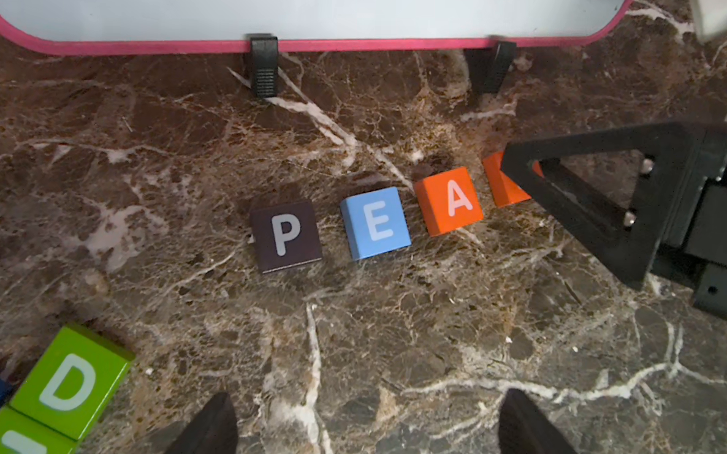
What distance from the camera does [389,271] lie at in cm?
22.9

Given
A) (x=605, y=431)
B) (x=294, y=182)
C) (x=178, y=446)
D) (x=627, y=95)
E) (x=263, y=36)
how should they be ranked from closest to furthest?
1. (x=178, y=446)
2. (x=263, y=36)
3. (x=294, y=182)
4. (x=605, y=431)
5. (x=627, y=95)

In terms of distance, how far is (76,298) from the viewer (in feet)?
0.607

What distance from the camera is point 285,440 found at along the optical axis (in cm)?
20.3

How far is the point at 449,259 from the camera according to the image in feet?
0.790

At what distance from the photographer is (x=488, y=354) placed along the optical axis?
240 mm

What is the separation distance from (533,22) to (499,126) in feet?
0.207

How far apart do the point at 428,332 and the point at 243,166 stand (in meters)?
0.129

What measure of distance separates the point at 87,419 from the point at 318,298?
0.102 m

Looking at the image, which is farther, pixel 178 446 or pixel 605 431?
pixel 605 431

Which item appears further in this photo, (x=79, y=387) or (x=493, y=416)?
(x=493, y=416)

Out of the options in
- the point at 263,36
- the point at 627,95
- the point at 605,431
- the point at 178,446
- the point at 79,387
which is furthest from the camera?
the point at 627,95

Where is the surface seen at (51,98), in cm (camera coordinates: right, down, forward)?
(-14.7, -5.7, 19.1)

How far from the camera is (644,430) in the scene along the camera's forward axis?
0.864 ft

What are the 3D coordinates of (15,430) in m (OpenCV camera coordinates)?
(-0.128, 0.069, 0.161)

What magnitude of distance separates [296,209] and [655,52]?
1.046ft

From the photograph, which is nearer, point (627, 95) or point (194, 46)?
point (194, 46)

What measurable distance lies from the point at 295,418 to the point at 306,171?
11.4 centimetres

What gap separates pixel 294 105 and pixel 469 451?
0.645 ft

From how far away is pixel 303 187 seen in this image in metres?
0.221

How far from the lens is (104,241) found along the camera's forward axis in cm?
19.0

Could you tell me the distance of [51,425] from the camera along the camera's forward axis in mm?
165

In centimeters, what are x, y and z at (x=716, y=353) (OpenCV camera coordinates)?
(24.1, 7.9, 29.0)
